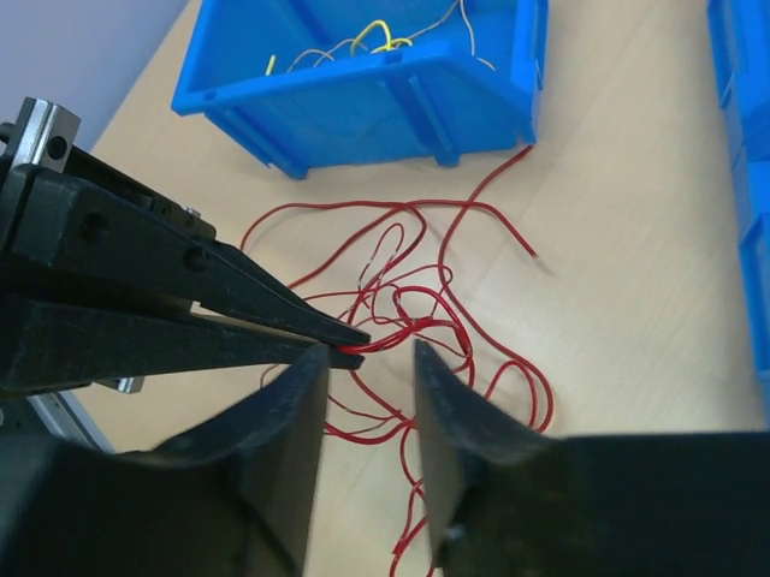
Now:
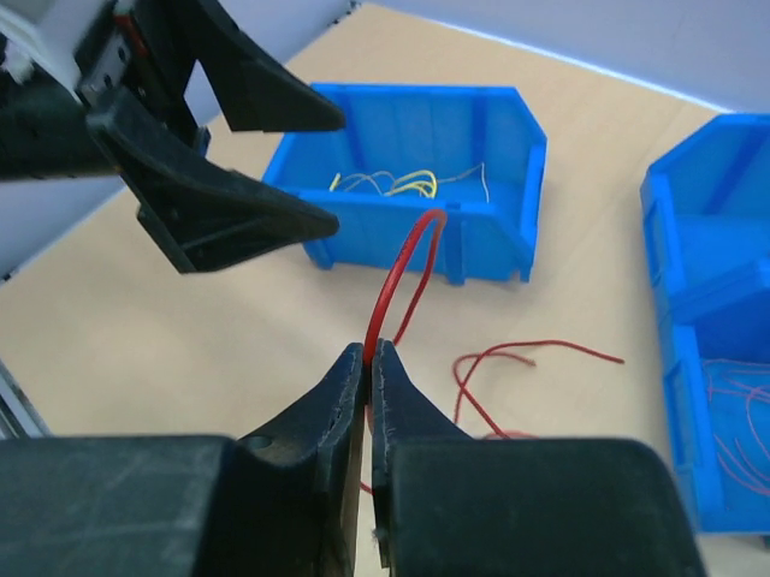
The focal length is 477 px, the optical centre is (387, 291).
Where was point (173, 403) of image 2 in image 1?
hidden
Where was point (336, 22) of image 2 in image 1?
out of view
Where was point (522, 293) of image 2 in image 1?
[537, 159]
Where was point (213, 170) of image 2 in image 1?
moved
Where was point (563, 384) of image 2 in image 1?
[595, 273]
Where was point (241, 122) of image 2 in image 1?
moved
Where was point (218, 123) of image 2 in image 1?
[176, 32]
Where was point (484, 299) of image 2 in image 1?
[486, 178]
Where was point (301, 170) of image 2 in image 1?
[233, 62]
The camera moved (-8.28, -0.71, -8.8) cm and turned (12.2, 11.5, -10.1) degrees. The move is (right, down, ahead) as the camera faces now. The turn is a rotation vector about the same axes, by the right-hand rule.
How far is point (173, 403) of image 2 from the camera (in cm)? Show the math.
Same point in image 1: hidden, so can't triangulate
Depth by eye ≈ 43.4 cm
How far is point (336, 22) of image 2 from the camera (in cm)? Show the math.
Same point in image 1: out of view, so can't triangulate
Depth by eye ≈ 77.6 cm
